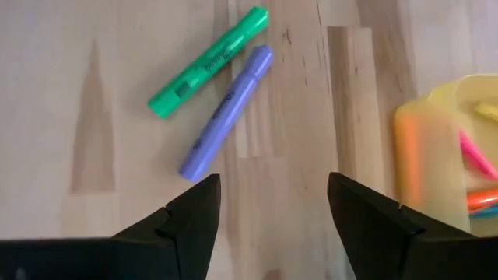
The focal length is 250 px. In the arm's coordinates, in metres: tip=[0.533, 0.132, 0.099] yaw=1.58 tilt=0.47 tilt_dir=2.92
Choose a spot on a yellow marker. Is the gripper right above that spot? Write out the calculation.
Yellow marker: at (486, 110)
Going straight down, the gripper lands at: (248, 175)
Error right in the picture: about 0.233 m
Error up in the picture: about 0.062 m
Picture right, in the arm's axes = (cos(yaw), sin(yaw)) = (cos(1.58), sin(1.58)) = (-0.009, 1.000)
Picture up, in the arm's axes = (-sin(yaw), cos(yaw)) = (-1.000, -0.009)
Move = error right * picture right + error up * picture up = 0.233 * (-0.009, 1.000) + 0.062 * (-1.000, -0.009) = (-0.064, 0.232) m
Goal = tip + move = (0.533, 0.132) + (-0.064, 0.232) = (0.469, 0.364) m
Distance to move = sqrt((-0.064)^2 + 0.232^2) = 0.241 m
Lined up (within 0.02 m)? 0.241 >= 0.02, so no
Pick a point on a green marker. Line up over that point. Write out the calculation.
Green marker: at (203, 68)
Going straight down, the gripper lands at: (248, 175)
Error right in the picture: about -0.036 m
Error up in the picture: about 0.079 m
Picture right, in the arm's axes = (cos(yaw), sin(yaw)) = (cos(1.58), sin(1.58)) = (-0.009, 1.000)
Picture up, in the arm's axes = (-sin(yaw), cos(yaw)) = (-1.000, -0.009)
Move = error right * picture right + error up * picture up = -0.036 * (-0.009, 1.000) + 0.079 * (-1.000, -0.009) = (-0.079, -0.037) m
Goal = tip + move = (0.533, 0.132) + (-0.079, -0.037) = (0.454, 0.095) m
Distance to move = sqrt((-0.079)^2 + (-0.037)^2) = 0.087 m
Lined up to begin with (within 0.02 m)? 0.087 >= 0.02, so no
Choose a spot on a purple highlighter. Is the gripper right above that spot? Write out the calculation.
Purple highlighter: at (201, 155)
Going straight down, the gripper lands at: (248, 175)
Error right in the picture: about -0.038 m
Error up in the picture: about 0.015 m
Picture right, in the arm's axes = (cos(yaw), sin(yaw)) = (cos(1.58), sin(1.58)) = (-0.009, 1.000)
Picture up, in the arm's axes = (-sin(yaw), cos(yaw)) = (-1.000, -0.009)
Move = error right * picture right + error up * picture up = -0.038 * (-0.009, 1.000) + 0.015 * (-1.000, -0.009) = (-0.015, -0.038) m
Goal = tip + move = (0.533, 0.132) + (-0.015, -0.038) = (0.518, 0.094) m
Distance to move = sqrt((-0.015)^2 + (-0.038)^2) = 0.041 m
Lined up (within 0.02 m)? 0.041 >= 0.02, so no
